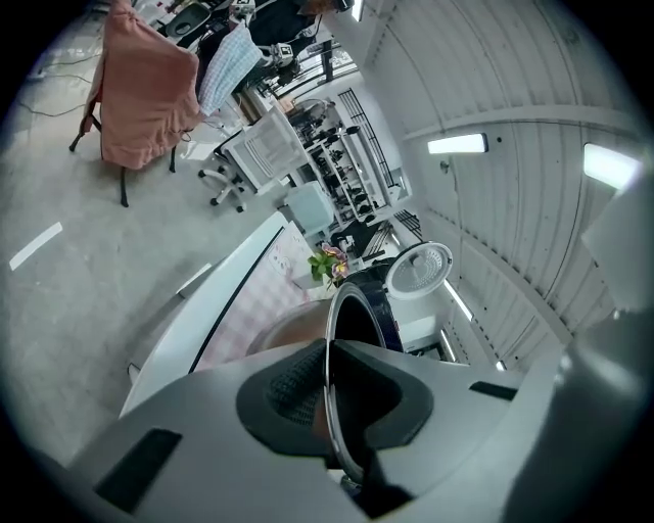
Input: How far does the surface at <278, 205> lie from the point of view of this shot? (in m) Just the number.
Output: 2.16
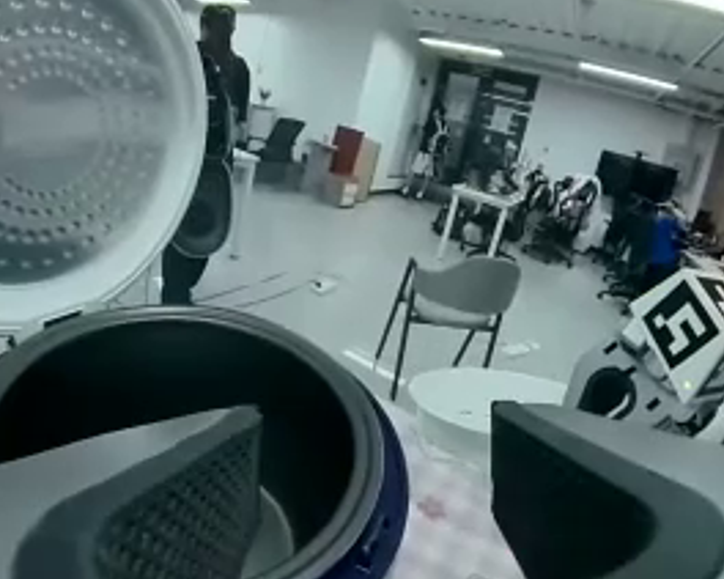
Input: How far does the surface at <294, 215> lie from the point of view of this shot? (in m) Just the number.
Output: 4.10
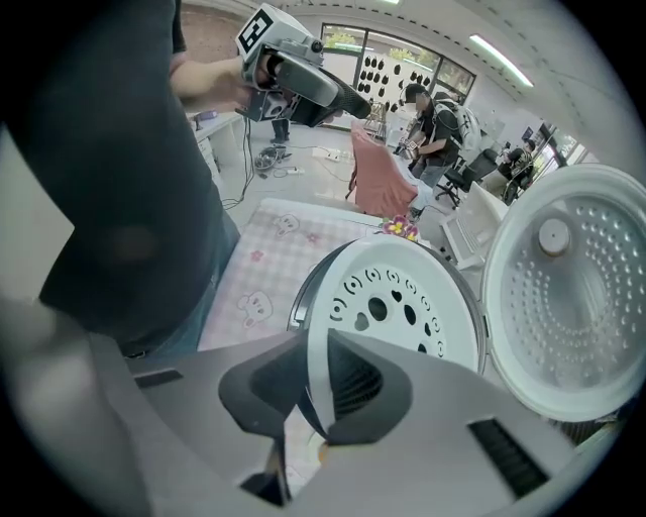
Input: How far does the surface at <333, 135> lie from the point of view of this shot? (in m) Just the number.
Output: 2.87
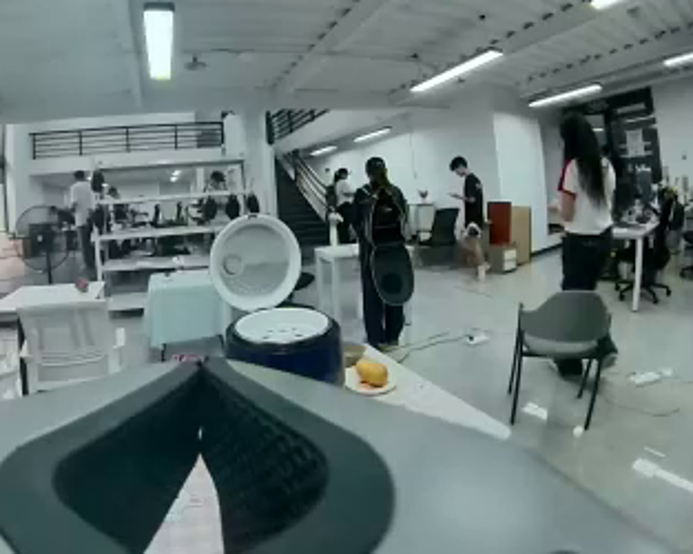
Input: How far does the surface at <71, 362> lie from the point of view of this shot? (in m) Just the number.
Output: 1.32
